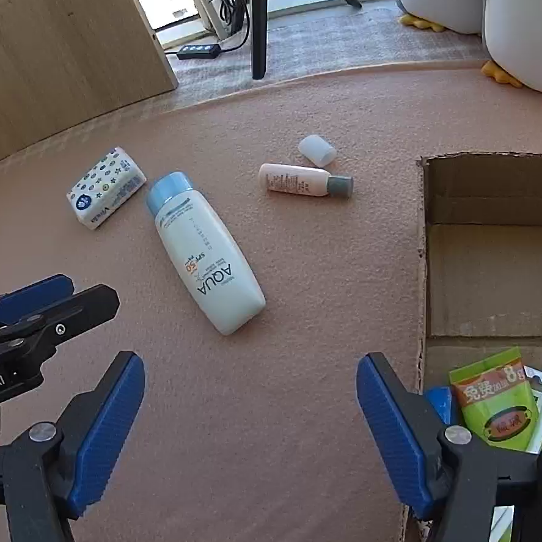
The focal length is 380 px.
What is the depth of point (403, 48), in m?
0.34
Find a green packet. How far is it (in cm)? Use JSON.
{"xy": [492, 390], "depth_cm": 16.1}
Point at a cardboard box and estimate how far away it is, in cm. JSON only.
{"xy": [506, 219], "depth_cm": 20.9}
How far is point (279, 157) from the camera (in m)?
0.32
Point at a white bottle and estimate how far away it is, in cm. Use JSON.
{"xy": [204, 252], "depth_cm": 25.9}
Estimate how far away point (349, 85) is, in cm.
33.3
